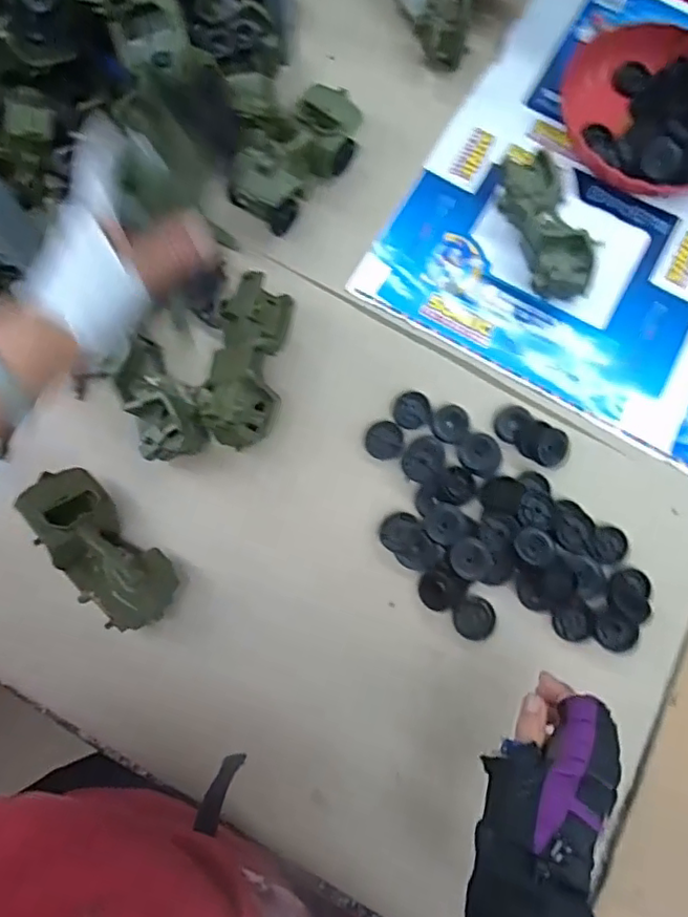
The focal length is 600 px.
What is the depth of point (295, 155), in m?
0.674
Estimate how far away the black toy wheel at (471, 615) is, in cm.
62.2
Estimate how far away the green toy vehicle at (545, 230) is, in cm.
69.7
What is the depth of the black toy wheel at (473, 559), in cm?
61.1
